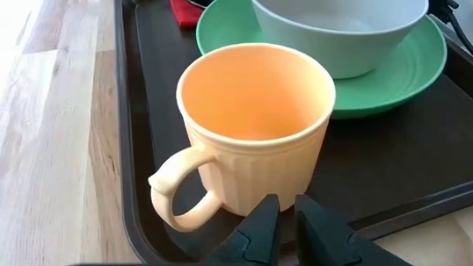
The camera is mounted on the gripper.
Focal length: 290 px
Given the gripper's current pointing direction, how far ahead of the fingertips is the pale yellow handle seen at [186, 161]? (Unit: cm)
Roughly 3.6 cm.
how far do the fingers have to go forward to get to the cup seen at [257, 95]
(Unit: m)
Roughly 0.111 m.
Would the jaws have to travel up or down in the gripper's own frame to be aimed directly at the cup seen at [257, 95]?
Up.
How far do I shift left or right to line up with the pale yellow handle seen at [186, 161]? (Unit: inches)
Left by 1.9 in.
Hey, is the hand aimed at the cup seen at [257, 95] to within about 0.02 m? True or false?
False.
